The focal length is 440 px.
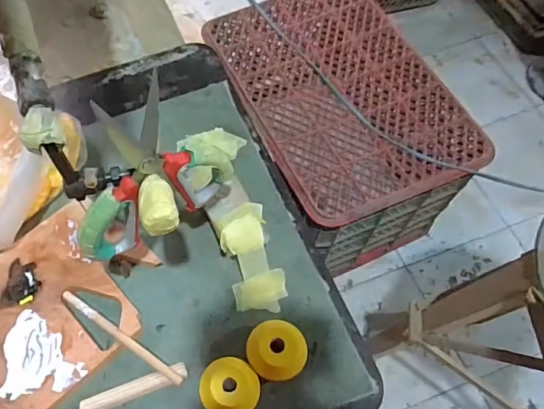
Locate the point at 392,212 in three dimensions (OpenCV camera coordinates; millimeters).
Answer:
(239, 21, 938)

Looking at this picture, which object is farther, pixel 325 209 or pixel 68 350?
pixel 325 209

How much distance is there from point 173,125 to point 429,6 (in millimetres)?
1467

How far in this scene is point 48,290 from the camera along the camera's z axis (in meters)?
0.38

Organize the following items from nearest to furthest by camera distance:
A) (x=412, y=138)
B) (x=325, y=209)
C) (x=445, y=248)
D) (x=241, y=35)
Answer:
(x=325, y=209), (x=412, y=138), (x=241, y=35), (x=445, y=248)

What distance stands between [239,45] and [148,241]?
2.428 ft

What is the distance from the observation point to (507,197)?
121.7 centimetres

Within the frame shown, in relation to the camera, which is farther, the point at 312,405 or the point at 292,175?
the point at 292,175

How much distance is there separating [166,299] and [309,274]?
0.13 m

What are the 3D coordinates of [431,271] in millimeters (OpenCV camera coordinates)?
(392, 170, 1153)

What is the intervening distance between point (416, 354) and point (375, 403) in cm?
71.0

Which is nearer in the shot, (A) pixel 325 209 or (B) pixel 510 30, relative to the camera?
(A) pixel 325 209

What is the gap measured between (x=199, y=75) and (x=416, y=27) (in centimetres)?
139.5

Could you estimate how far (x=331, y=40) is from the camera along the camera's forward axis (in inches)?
42.28

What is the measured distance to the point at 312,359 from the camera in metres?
0.38

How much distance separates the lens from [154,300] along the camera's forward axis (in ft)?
1.30

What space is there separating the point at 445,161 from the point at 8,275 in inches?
31.63

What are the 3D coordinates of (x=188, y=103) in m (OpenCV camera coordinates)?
(-0.098, -0.115, 0.517)

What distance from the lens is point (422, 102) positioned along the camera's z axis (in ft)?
3.31

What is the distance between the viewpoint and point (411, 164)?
35.61 inches

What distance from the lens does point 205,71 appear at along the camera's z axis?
1.767 feet

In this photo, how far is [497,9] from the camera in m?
1.68

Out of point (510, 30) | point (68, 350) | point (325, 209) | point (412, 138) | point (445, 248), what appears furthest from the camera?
point (510, 30)
